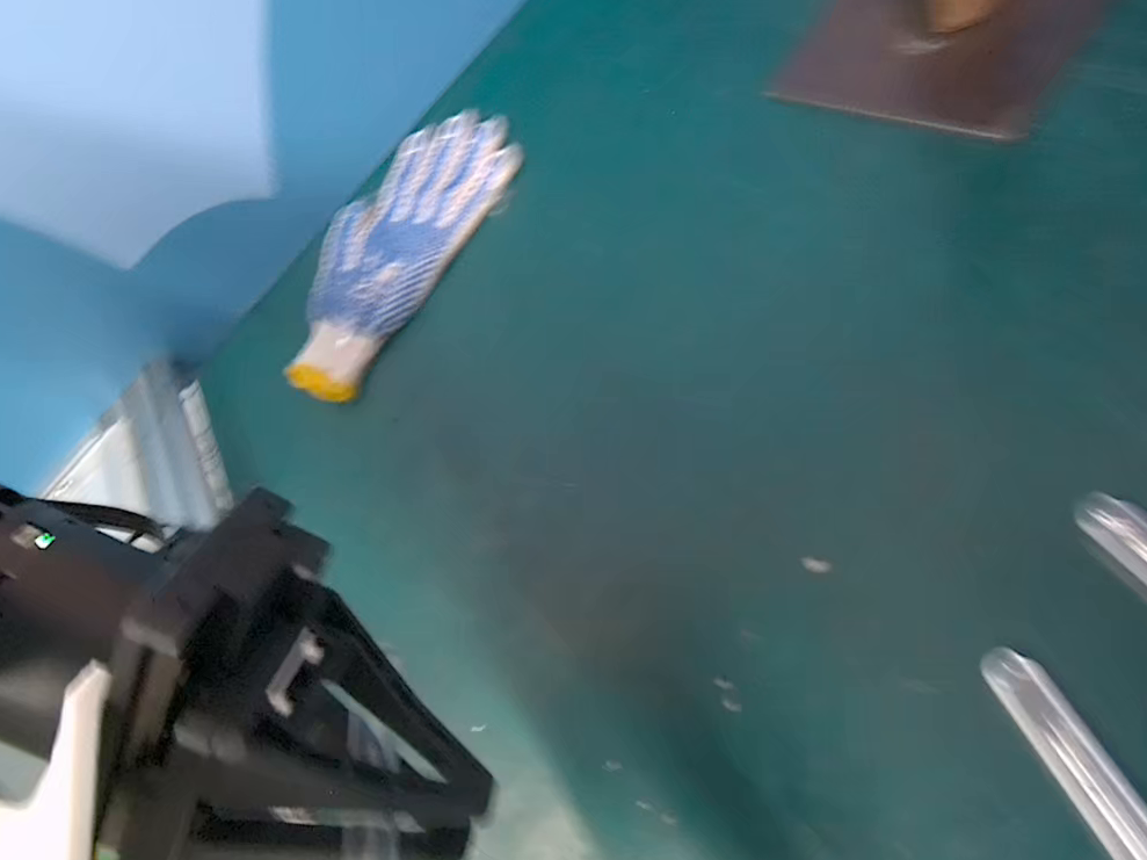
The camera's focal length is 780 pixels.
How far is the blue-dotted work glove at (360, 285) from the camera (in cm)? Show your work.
True size ≈ 22.5 cm
Endpoints: (291, 381), (481, 120)
Apparent size = √((481 - 291)² + (381 - 120)²) = 323 px
Depth = focal length × true size / apparent size = 780 × 22.5 / 323 = 54.3 cm
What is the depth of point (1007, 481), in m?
0.296
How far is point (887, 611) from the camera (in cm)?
29.9
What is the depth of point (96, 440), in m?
0.691
